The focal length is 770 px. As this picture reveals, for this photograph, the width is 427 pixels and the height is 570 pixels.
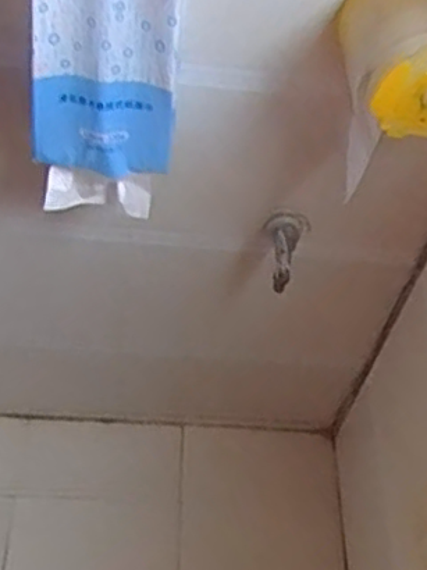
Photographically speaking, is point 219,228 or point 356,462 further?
point 356,462

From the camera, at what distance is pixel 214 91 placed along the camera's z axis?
89.5 centimetres

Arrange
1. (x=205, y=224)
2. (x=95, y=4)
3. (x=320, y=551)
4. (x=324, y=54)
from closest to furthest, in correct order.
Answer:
(x=95, y=4)
(x=324, y=54)
(x=205, y=224)
(x=320, y=551)

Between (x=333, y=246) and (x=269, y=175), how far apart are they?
0.653 ft

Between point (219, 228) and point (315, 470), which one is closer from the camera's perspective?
point (219, 228)

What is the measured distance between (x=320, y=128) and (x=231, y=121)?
0.114 meters

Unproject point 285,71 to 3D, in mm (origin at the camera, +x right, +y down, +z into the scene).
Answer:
(84, -247, 875)

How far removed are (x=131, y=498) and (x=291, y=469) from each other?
0.333m

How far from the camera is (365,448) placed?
1562 millimetres

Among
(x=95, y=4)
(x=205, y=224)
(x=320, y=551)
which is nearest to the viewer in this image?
(x=95, y=4)

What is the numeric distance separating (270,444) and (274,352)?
0.310 meters

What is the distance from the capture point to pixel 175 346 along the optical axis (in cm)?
150.9

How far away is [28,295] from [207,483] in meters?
0.564

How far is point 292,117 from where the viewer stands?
0.943 meters

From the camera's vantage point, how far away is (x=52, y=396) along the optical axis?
5.350 ft

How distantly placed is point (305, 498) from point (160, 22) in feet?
3.703

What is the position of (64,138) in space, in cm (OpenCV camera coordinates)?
(-17.5, -17.3, 89.9)

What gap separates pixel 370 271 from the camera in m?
1.241

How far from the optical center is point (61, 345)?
1.514 meters

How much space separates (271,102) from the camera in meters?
0.917

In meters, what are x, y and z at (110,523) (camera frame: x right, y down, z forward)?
(-0.204, 0.468, 1.606)

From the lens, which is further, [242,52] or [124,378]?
[124,378]

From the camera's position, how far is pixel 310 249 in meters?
1.187
